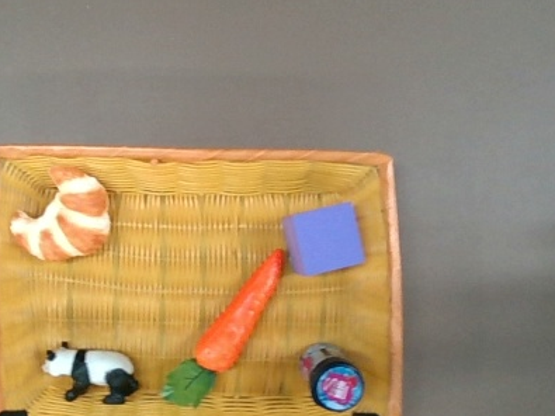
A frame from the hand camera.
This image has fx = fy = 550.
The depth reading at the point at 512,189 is 62.7 cm.
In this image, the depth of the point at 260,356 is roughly 57.0 cm.
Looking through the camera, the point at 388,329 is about 53.2 cm away.
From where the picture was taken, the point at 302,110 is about 60.3 cm away.
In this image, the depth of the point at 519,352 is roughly 61.5 cm.
